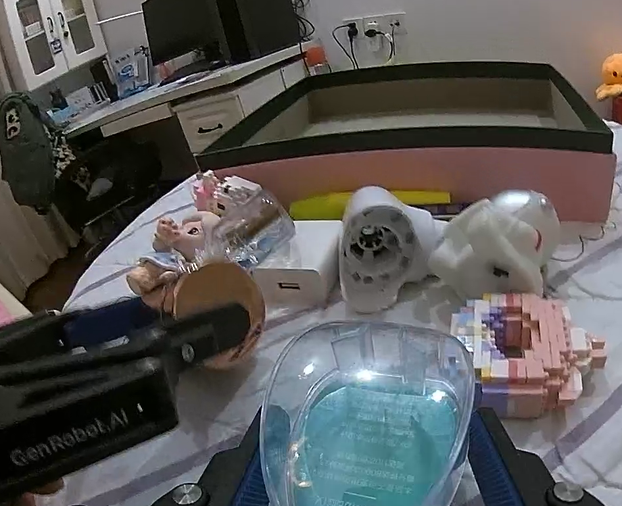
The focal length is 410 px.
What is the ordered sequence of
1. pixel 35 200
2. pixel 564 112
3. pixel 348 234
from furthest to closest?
pixel 35 200 > pixel 564 112 > pixel 348 234

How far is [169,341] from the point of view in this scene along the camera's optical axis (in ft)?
0.415

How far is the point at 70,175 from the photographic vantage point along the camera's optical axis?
1616mm

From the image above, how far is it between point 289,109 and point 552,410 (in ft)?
1.255

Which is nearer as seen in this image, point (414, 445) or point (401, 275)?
point (414, 445)

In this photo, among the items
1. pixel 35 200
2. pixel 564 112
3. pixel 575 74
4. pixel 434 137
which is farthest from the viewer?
pixel 35 200

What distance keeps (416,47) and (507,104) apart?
3.701ft

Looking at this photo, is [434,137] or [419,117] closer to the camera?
[434,137]

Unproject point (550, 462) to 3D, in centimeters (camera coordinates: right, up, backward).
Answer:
(7.9, -6.9, -10.5)

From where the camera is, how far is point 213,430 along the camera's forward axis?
0.155m

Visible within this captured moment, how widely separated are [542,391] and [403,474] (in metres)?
0.058

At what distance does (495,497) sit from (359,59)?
160.8 centimetres

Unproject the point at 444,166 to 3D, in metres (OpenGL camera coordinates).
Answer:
(0.076, 0.052, -0.227)

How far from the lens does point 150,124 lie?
2.132 metres

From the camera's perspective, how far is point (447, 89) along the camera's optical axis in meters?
0.403

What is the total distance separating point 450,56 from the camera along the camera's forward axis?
4.205 feet

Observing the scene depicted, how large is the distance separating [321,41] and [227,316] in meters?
1.605

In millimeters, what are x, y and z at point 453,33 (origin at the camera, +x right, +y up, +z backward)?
(459, 797, -1222)

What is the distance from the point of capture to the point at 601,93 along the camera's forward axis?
929 mm

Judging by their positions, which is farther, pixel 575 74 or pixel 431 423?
pixel 575 74

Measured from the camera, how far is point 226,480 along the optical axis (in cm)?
7.7

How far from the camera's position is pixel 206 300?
0.551ft

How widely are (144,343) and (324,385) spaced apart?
2.31 inches
